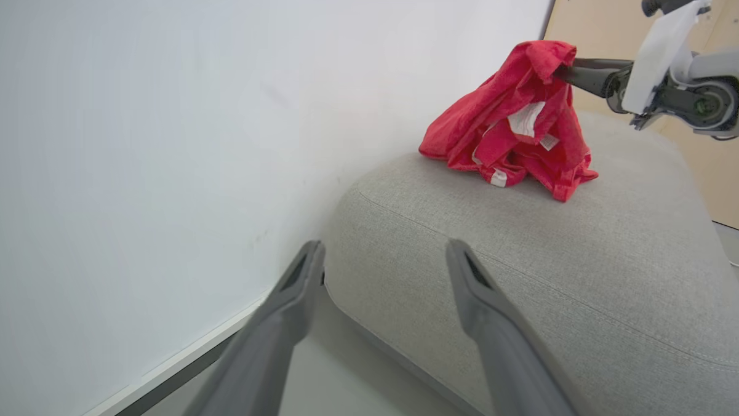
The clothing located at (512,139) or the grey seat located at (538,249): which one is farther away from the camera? The clothing.
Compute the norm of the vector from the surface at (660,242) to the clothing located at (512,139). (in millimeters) Estimated: 226 mm.
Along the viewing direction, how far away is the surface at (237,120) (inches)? It's 16.9 in away.
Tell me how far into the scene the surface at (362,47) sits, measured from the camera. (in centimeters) 56.4 cm.
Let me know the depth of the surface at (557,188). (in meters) Close to 0.411 m.
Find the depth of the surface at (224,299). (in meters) Its depth is about 0.523 m.
